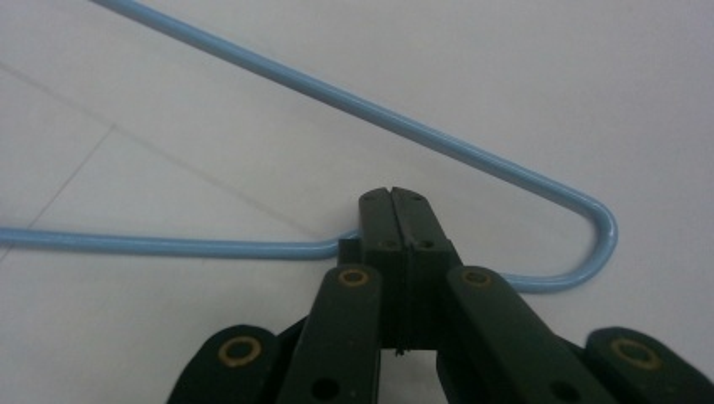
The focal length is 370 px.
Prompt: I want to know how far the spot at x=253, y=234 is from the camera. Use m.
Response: 0.112 meters

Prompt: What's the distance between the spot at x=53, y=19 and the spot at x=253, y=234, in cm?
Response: 11.1 centimeters

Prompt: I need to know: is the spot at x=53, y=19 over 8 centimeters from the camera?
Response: Yep

